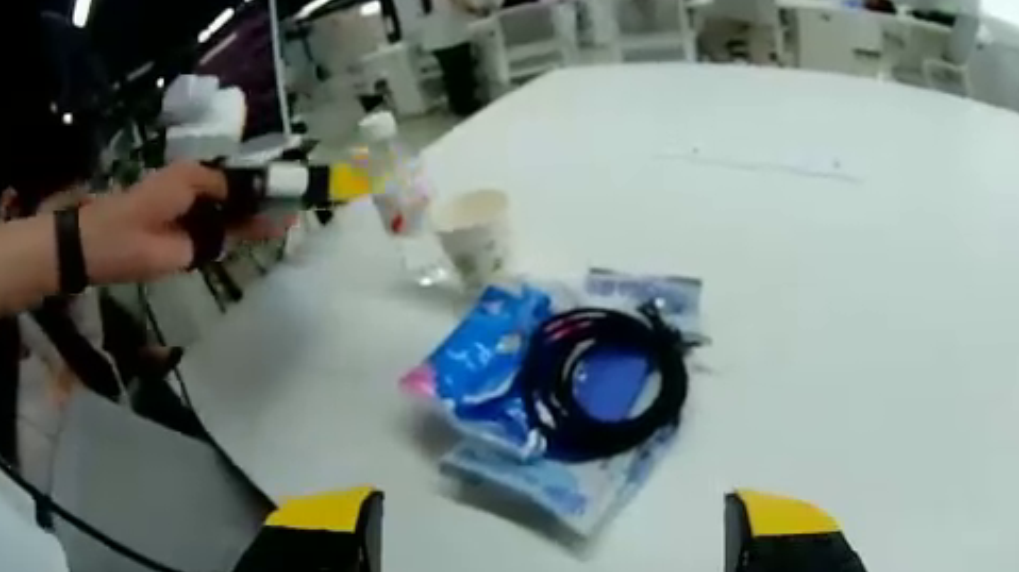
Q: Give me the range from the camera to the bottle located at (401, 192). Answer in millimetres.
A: I'd estimate 393 millimetres.
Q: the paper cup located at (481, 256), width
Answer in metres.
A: roughly 0.060 metres
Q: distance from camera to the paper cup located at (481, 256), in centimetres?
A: 38.5 centimetres.
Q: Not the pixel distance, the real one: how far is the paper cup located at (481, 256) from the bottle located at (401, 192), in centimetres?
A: 9.9 centimetres or so.
